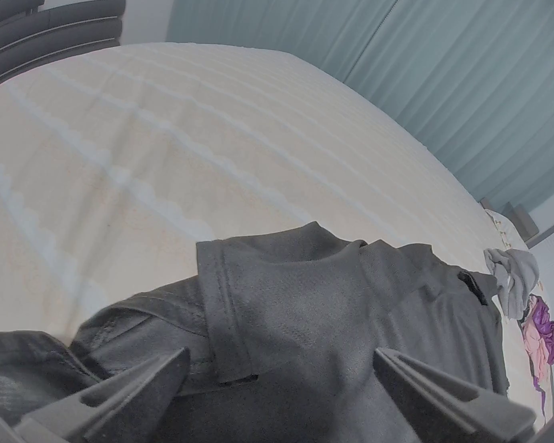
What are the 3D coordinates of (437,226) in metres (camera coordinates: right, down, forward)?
(0.302, 0.000, 0.330)

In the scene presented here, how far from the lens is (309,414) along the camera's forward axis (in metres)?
0.080

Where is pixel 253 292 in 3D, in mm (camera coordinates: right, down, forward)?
(-12, 36, 102)

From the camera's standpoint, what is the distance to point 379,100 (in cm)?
120.1

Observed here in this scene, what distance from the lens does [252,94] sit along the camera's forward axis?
329 millimetres

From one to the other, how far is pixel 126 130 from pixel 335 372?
0.268 meters

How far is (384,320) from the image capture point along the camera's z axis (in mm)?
143

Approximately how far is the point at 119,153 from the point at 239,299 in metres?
0.163

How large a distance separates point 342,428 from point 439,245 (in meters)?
0.324

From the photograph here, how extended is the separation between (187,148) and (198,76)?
0.227 meters

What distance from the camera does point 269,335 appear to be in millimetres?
96

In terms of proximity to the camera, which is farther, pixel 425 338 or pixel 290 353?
pixel 425 338

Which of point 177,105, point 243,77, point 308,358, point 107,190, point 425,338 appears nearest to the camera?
point 308,358

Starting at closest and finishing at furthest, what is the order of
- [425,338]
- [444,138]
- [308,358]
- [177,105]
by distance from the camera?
[308,358] → [425,338] → [177,105] → [444,138]

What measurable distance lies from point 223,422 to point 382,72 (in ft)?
5.290

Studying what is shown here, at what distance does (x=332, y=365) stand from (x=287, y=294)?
54 millimetres

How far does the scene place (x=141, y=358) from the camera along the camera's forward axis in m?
0.072

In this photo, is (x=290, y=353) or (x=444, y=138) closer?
(x=290, y=353)

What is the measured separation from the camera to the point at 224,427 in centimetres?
6.5

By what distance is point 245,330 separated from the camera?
9.3cm

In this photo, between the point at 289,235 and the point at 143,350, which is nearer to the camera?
the point at 143,350

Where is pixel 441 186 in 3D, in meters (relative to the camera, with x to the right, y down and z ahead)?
(0.518, -0.127, 0.553)

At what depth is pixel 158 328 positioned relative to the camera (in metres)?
0.083
